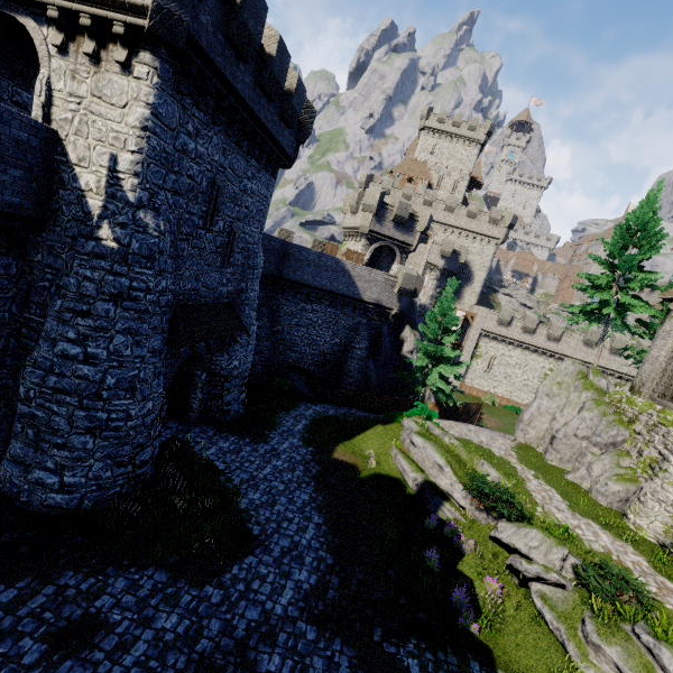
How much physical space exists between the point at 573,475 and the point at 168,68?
2442 centimetres

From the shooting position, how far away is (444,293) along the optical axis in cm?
2621

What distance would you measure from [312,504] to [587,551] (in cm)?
1036

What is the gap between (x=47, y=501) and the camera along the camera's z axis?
35.9ft

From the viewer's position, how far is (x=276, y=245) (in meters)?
24.7

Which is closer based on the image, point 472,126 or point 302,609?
point 302,609

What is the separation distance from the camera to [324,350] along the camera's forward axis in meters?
29.4

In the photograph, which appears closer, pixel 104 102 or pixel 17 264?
pixel 104 102

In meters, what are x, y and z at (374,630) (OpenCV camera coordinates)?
(1.08, 8.45, 10.10)

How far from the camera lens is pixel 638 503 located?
1571 cm

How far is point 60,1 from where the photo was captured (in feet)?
31.8

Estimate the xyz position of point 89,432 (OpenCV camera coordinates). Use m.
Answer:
(-7.63, 2.97, 11.06)

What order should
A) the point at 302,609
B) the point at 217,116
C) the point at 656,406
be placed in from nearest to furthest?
the point at 302,609 < the point at 217,116 < the point at 656,406

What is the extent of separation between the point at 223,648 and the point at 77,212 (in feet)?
41.2

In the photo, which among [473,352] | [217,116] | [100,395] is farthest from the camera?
[473,352]

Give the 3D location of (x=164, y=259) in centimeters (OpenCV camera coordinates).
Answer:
(-550, -245, 1158)

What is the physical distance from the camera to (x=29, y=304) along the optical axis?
11.5 meters

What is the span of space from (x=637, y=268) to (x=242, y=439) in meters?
28.5

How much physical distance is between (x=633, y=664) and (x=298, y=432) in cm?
1568

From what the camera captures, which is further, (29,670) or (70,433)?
(70,433)

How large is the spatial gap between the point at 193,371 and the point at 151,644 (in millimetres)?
11466

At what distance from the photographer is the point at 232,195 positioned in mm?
15522

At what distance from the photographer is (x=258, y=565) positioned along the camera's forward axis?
36.5 feet
